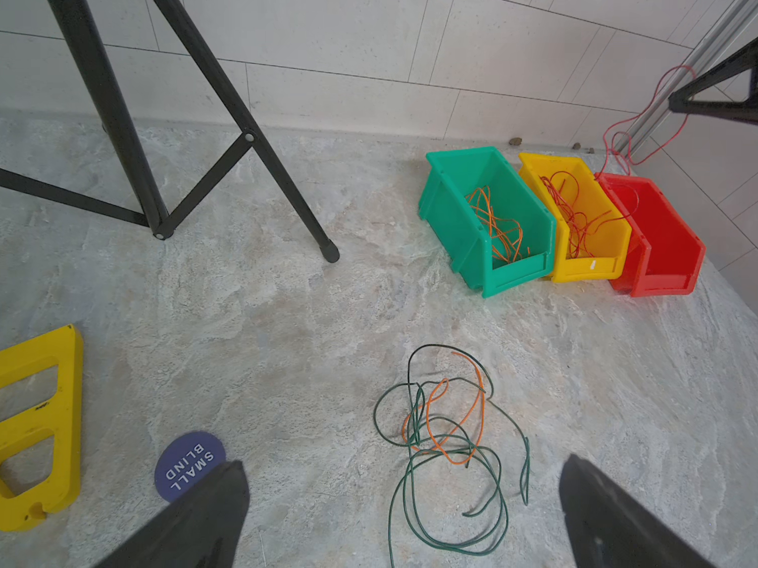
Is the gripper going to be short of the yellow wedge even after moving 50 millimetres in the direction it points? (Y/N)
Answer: Y.
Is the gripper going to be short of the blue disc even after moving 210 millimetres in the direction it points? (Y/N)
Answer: N.
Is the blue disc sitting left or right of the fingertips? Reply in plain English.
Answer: Left, as far as I can tell.
